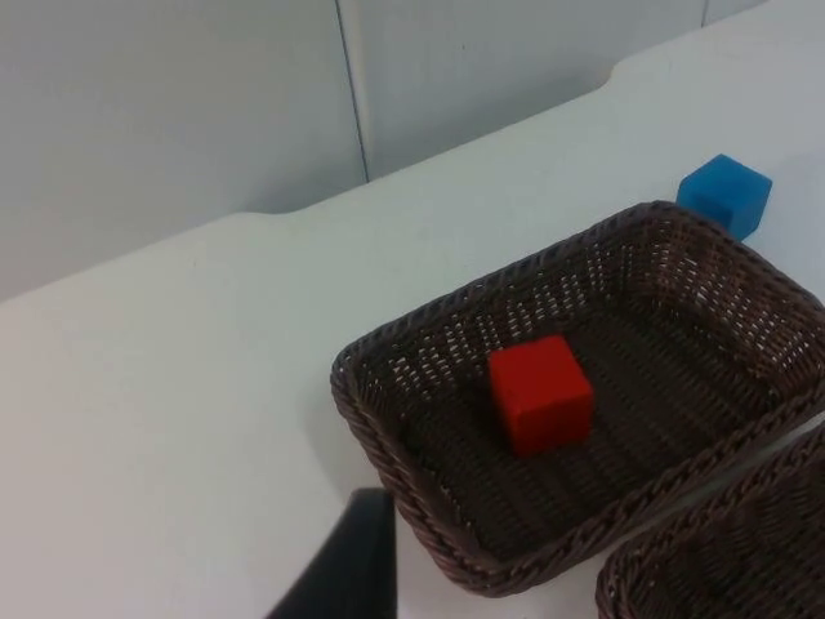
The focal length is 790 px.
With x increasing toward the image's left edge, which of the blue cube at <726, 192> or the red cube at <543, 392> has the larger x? the red cube
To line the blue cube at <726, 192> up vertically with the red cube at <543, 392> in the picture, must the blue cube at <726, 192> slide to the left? yes
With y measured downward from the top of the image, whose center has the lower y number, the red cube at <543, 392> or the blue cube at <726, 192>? the blue cube
